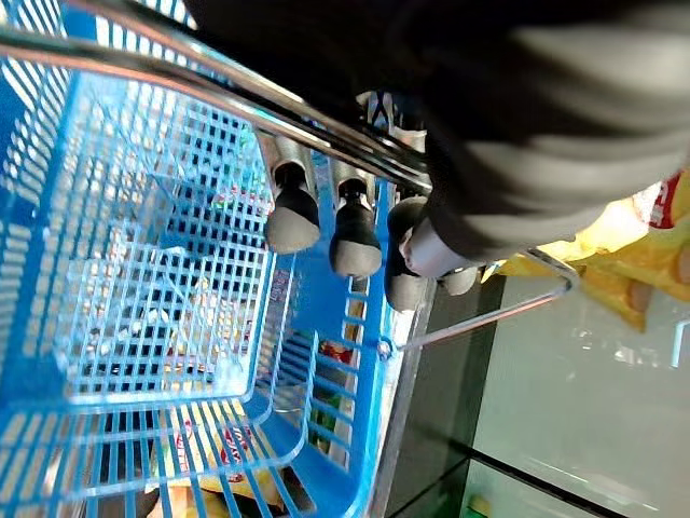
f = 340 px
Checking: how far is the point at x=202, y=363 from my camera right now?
14.5 in
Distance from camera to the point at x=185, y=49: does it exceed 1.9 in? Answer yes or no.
yes
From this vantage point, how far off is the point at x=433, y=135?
2.5 in
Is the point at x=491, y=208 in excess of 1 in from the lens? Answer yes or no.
yes
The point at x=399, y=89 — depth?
2.6 in
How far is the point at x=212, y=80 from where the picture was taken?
2.7 in
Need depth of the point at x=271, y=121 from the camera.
3.0 in
